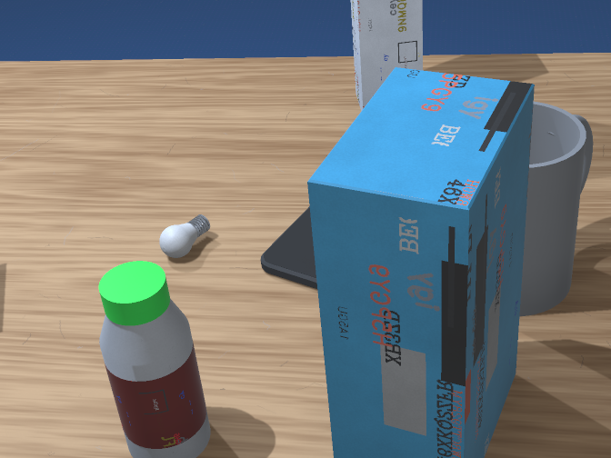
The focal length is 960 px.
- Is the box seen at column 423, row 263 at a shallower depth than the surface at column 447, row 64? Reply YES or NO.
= YES
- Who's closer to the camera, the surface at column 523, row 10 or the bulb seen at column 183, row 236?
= bulb seen at column 183, row 236
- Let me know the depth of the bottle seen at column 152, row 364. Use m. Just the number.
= 0.430
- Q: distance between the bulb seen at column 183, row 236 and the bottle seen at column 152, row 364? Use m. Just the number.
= 0.177
